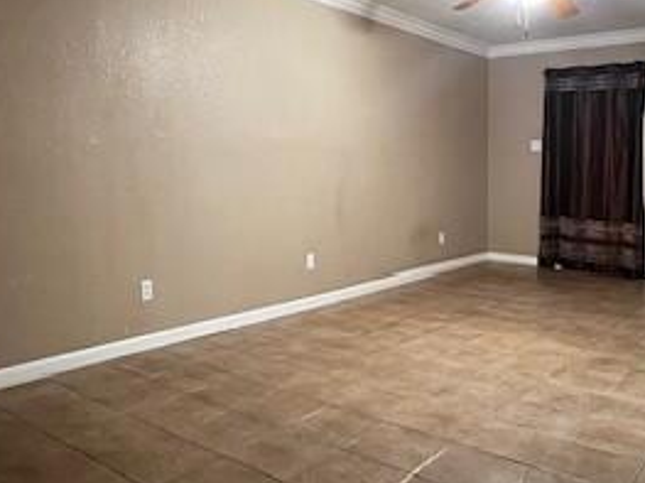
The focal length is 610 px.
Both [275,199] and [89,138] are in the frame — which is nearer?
[89,138]

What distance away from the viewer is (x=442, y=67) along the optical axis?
6196mm

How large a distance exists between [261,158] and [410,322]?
1615 mm

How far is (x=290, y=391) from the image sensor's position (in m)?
3.21

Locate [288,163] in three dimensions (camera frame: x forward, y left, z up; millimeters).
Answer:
(4665, 244, 625)

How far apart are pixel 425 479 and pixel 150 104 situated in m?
2.62

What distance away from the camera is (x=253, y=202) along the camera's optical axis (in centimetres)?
444

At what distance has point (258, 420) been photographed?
9.39ft

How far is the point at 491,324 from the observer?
4.45 metres

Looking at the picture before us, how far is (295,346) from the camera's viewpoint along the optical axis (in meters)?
3.95

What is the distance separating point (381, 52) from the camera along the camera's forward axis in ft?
17.7

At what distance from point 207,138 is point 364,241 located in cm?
190

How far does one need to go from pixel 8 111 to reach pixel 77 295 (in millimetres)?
1043

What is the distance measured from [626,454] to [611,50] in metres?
4.93

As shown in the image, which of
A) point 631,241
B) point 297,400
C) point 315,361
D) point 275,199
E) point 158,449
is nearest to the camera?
point 158,449

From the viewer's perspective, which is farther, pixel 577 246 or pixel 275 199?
pixel 577 246

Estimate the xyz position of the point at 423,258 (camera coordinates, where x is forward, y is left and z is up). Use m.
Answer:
(6.18, -1.04, -0.14)

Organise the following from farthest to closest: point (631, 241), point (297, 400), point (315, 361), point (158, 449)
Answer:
1. point (631, 241)
2. point (315, 361)
3. point (297, 400)
4. point (158, 449)

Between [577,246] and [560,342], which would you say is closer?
[560,342]

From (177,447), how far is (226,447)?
20cm

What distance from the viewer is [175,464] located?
2.48 meters

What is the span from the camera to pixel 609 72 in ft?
19.7

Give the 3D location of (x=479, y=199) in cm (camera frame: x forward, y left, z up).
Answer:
(700, -184, 52)
